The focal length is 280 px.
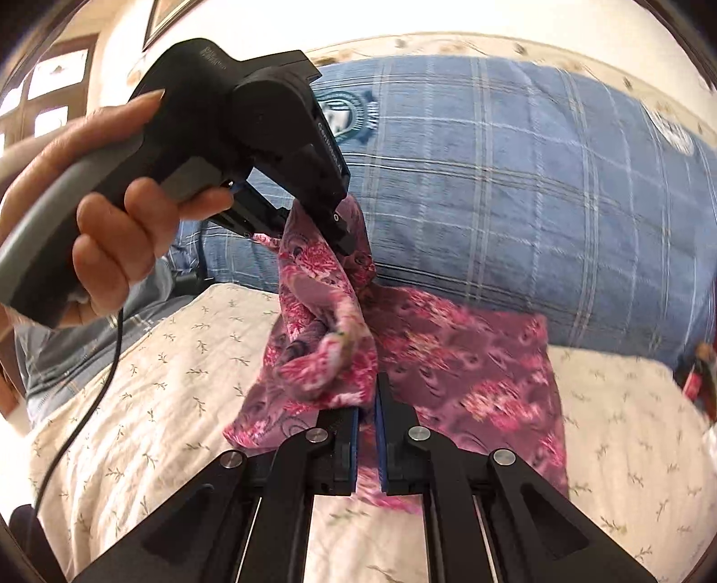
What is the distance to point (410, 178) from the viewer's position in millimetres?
336

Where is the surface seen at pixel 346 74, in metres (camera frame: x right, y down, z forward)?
(-0.020, -0.339, 0.340)

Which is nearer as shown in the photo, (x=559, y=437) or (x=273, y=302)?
(x=559, y=437)

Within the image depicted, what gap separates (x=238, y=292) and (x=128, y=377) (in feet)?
0.681

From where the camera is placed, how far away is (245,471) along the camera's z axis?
0.199ft

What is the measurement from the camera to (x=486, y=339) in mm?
274

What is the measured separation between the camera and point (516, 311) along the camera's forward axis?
0.314 meters

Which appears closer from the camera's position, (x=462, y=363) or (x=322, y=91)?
(x=462, y=363)

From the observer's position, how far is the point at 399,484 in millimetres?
64

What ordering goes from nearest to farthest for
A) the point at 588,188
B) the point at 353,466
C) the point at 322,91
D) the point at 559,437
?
the point at 353,466, the point at 559,437, the point at 588,188, the point at 322,91

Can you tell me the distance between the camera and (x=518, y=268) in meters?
0.300

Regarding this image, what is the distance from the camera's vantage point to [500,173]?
28.7 centimetres

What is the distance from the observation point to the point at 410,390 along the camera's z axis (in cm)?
21.9

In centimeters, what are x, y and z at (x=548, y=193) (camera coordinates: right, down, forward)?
(22.7, -12.2, 26.5)

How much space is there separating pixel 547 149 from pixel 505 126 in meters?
0.059

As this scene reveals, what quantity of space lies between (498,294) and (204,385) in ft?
1.155

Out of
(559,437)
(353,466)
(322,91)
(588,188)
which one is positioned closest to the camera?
(353,466)

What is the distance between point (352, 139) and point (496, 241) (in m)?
0.240

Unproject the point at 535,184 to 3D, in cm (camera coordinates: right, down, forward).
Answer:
(21.1, -13.1, 27.0)

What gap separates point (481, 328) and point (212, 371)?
0.296 meters

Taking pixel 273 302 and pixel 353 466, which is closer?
pixel 353 466

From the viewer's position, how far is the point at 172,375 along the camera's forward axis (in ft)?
0.811

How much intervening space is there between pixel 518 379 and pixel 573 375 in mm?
100
